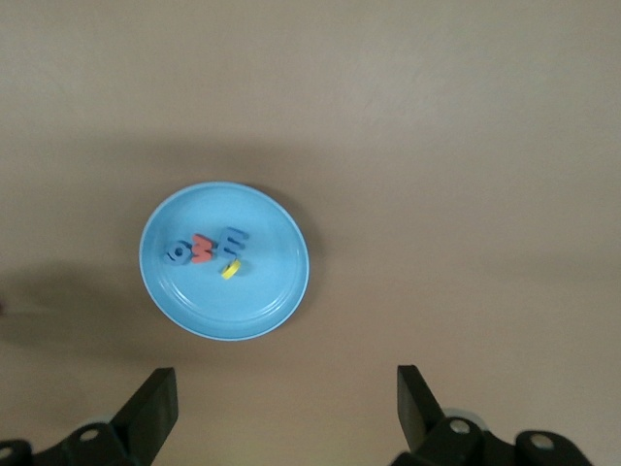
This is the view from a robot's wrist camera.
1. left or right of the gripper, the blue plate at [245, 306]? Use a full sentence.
The blue plate at [245, 306] is positioned to the gripper's left.
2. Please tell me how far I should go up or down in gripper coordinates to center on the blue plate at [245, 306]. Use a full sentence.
The gripper's vertical error to the blue plate at [245, 306], expressed in its own frame, is 66 mm down.
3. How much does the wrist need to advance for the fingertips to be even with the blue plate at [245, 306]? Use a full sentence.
In the gripper's forward direction, the gap from the tips to the blue plate at [245, 306] measures 303 mm.
